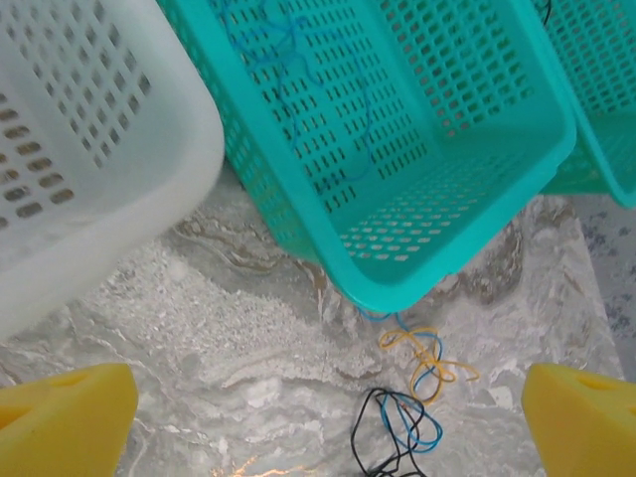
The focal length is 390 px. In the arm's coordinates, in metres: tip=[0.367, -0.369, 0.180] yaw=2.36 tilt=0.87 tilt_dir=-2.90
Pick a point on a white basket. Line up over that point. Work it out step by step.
White basket: pixel (111, 131)
Going straight down, the gripper lands at: (183, 362)
Offset right in the image ~ -0.053 m
Offset up in the image ~ 0.105 m
Image right, in the arm's axes = (cos(yaw), sin(yaw)) = (cos(2.36), sin(2.36)) = (-0.710, 0.704)
Image up, in the arm's axes = (-sin(yaw), cos(yaw)) = (-0.704, -0.710)
Move = offset right * image right + offset up * image up = -0.053 * (-0.710, 0.704) + 0.105 * (-0.704, -0.710) = (-0.036, -0.112) m
Target = tip + move = (0.367, -0.369) + (-0.036, -0.112) = (0.331, -0.481) m
Distance to move = sqrt((-0.036)**2 + (-0.112)**2) = 0.118 m
Lined up already (within 0.02 m)? 0.118 >= 0.02, so no
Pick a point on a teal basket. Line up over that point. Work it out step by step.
Teal basket: pixel (394, 126)
Going straight down, the gripper lands at: (183, 362)
Offset right in the image ~ 0.157 m
Offset up in the image ~ 0.195 m
Image right, in the arm's axes = (cos(yaw), sin(yaw)) = (cos(2.36), sin(2.36)) = (-0.710, 0.704)
Image up, in the arm's axes = (-sin(yaw), cos(yaw)) = (-0.704, -0.710)
Move = offset right * image right + offset up * image up = 0.157 * (-0.710, 0.704) + 0.195 * (-0.704, -0.710) = (-0.249, -0.028) m
Target = tip + move = (0.367, -0.369) + (-0.249, -0.028) = (0.118, -0.397) m
Distance to move = sqrt((-0.249)**2 + (-0.028)**2) = 0.251 m
Lined up already (within 0.02 m)? 0.251 >= 0.02, so no
